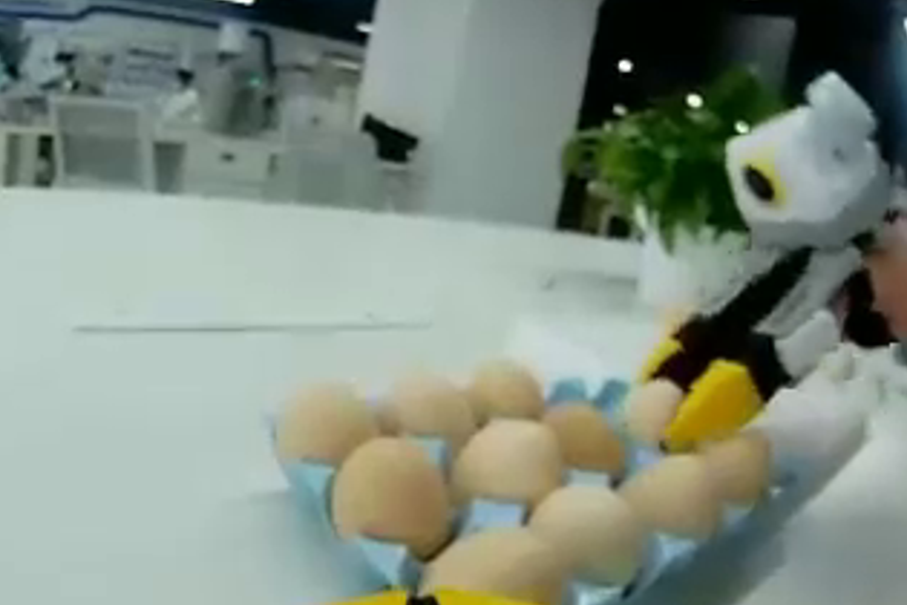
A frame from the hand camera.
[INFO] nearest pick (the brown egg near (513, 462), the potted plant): the brown egg
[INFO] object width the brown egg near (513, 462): 38mm
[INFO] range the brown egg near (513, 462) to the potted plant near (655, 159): 647mm
